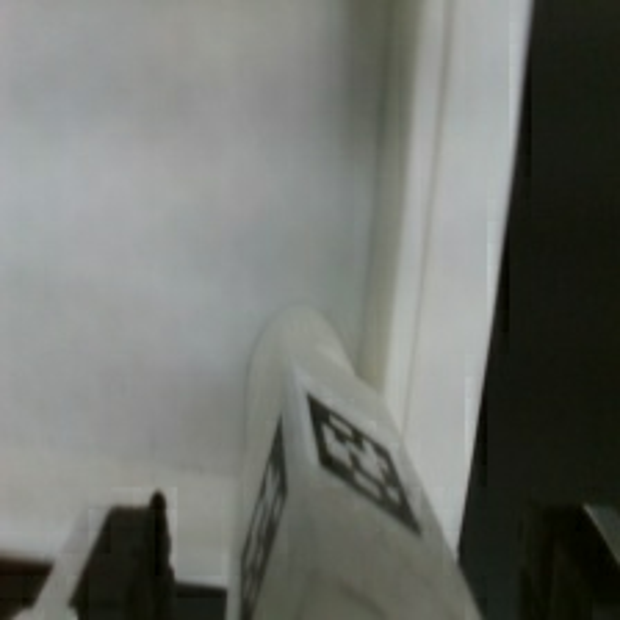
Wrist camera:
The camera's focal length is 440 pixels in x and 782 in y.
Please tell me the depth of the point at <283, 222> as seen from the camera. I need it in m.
0.131 meters
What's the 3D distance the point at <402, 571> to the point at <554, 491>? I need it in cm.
12.3 centimeters
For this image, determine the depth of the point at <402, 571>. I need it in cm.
6.4 centimeters
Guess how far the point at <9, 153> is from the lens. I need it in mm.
119 millimeters
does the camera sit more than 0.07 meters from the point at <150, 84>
yes
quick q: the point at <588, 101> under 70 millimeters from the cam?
no
